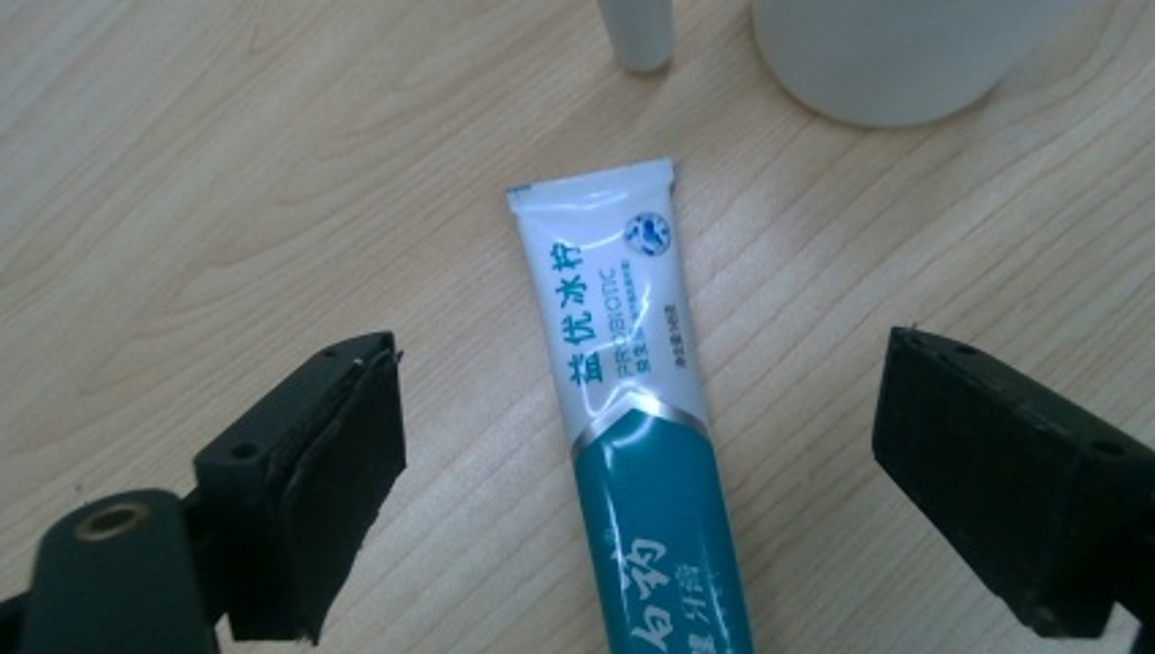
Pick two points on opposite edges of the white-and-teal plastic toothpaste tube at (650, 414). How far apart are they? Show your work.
Physical size ≈ 3.4 cm
Edges: (569, 429), (703, 406)
Apparent size = √((703 − 569)² + (429 − 406)²) = 136 px
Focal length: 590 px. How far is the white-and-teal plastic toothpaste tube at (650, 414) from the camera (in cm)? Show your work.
Distance from the camera = focal length × physical size / apparent size = 590 × 3.4 / 136 = 14.8 cm
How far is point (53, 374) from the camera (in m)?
0.20
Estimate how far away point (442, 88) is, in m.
0.19
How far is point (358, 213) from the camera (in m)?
0.19
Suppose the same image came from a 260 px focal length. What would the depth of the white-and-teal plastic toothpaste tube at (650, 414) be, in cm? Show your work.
Distance from the camera = focal length × physical size / apparent size = 260 × 3.4 / 136 = 6.5 cm
